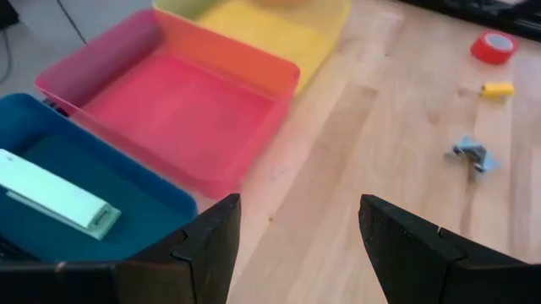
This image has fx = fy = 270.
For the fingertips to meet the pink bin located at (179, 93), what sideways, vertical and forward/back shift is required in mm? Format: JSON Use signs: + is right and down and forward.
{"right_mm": -144, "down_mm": -5, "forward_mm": 301}
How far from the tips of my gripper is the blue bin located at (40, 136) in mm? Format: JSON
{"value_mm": 366}
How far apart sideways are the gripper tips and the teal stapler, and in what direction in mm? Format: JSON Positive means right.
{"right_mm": -225}
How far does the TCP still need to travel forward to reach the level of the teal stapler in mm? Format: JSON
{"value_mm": 124}
